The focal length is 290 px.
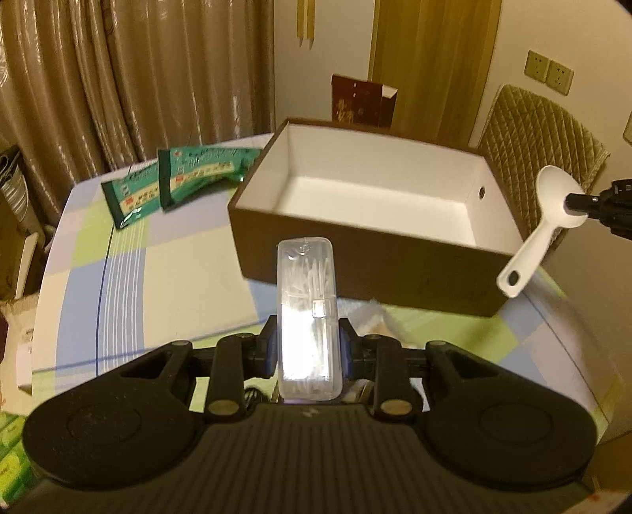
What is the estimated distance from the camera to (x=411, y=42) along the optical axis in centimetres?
58.7

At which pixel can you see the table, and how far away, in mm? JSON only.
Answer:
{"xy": [166, 276], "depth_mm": 365}

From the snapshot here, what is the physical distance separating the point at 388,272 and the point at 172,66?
52.69 inches

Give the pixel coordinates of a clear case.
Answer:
[305,301]

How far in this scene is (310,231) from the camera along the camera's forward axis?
0.283 meters

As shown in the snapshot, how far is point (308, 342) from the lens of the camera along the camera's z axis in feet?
0.422

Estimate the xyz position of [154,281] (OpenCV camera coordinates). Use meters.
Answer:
(-0.212, 0.040, 0.359)

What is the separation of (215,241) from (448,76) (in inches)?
31.78

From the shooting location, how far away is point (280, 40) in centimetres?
102.4

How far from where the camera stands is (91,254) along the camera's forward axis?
38.1cm

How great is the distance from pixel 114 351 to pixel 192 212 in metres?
0.254

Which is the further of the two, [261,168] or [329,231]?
[261,168]

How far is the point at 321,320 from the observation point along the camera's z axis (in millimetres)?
133

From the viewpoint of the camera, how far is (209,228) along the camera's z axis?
16.92 inches

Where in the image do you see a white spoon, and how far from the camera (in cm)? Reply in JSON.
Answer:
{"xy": [553, 205], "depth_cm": 22.4}

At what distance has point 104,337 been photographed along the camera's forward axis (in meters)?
0.294

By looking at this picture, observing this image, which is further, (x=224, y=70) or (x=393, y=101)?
(x=224, y=70)

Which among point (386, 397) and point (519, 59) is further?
point (519, 59)

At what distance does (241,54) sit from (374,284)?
1.287 meters

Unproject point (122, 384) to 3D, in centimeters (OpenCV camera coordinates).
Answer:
(-4.9, 3.5, 6.0)
